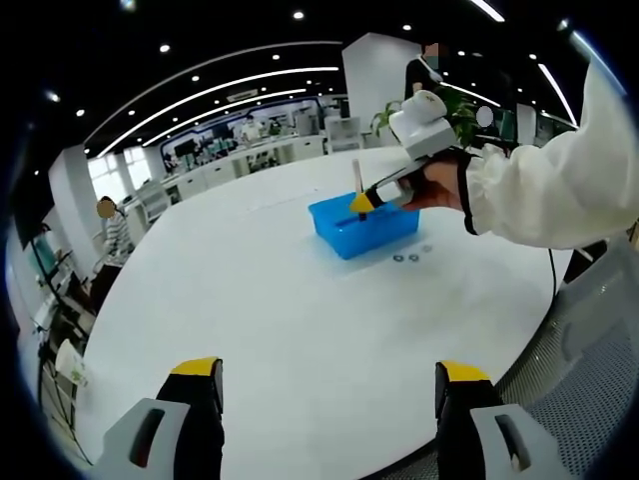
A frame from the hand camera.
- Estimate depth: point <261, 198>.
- Maybe 60.1 centimetres.
